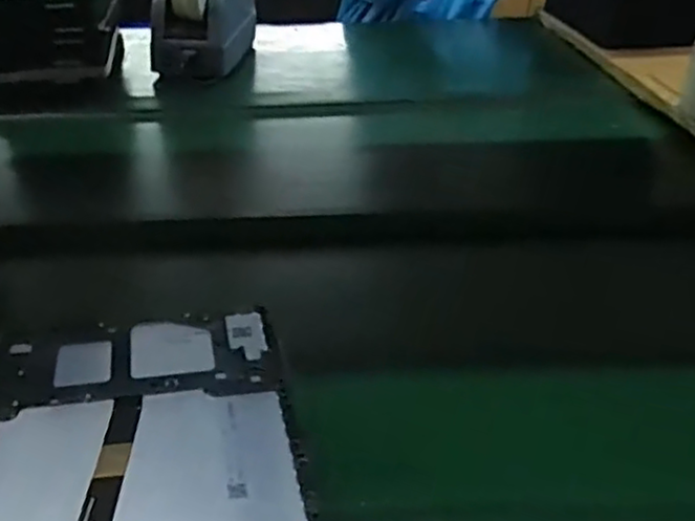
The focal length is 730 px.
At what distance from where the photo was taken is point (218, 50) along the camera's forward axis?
995 mm

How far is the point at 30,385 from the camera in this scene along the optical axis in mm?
339

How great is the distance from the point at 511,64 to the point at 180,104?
693 mm

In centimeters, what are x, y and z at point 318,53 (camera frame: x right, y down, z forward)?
(-5.3, -34.9, 123.9)

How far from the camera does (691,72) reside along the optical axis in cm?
85.5

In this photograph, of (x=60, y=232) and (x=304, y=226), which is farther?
(x=304, y=226)

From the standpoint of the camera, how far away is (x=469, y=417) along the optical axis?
1.780 feet

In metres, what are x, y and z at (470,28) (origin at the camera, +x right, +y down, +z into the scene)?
(0.224, -0.435, 1.415)

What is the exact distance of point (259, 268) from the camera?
932 mm

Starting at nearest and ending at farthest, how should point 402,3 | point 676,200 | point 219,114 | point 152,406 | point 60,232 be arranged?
point 152,406
point 60,232
point 676,200
point 219,114
point 402,3

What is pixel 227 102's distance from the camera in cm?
103.1

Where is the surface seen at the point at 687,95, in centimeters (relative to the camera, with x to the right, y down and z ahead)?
(36.8, -18.1, 86.3)

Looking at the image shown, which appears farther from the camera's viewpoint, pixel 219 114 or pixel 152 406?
pixel 219 114

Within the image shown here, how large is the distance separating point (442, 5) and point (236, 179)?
0.536 metres

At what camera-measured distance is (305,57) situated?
48.16 inches

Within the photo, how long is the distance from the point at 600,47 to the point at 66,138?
760 millimetres

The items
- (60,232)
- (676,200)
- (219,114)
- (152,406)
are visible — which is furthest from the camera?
(219,114)

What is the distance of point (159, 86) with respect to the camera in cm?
102.1

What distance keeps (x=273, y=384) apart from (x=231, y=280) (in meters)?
0.582

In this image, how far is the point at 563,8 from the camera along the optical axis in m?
1.164

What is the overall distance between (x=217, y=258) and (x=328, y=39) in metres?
0.528

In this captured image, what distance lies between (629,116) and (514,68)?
1.561 feet
